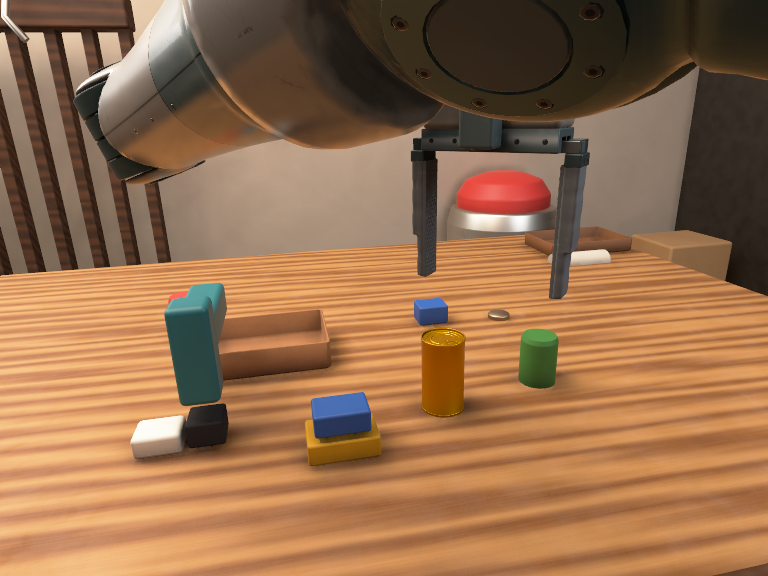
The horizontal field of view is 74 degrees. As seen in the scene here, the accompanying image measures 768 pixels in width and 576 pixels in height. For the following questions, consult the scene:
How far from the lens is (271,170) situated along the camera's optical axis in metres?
2.09

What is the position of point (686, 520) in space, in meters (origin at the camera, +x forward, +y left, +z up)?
(0.520, -0.309, -0.238)

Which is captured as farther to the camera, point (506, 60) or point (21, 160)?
point (21, 160)

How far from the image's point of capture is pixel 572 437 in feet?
2.16

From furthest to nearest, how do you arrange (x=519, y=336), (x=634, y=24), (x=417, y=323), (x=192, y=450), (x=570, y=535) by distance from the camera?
(x=417, y=323) → (x=519, y=336) → (x=192, y=450) → (x=570, y=535) → (x=634, y=24)

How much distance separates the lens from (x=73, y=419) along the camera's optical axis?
2.405 ft

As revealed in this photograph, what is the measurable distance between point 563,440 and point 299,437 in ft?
1.12

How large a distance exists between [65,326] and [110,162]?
2.547ft

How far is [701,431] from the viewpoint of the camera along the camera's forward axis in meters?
0.66

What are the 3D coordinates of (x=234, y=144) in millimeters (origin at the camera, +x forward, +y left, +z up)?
(303, 89, 85)

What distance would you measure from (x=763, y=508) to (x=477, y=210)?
1655 millimetres

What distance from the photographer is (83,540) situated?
1.701 feet

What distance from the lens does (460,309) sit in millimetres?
1102

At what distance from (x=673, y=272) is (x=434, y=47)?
137.8cm

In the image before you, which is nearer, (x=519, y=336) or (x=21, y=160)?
(x=519, y=336)

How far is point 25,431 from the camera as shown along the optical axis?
2.322 feet

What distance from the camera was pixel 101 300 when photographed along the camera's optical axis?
1.23 m

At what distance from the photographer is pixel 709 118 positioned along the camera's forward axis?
2.30 metres

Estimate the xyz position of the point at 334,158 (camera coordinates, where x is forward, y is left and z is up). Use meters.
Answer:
(2.125, 0.207, 0.540)

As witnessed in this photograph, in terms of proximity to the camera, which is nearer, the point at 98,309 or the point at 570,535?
the point at 570,535

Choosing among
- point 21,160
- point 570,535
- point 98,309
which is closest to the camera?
point 570,535

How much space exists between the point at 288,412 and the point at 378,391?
0.14 meters

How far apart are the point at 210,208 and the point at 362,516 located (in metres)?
1.79
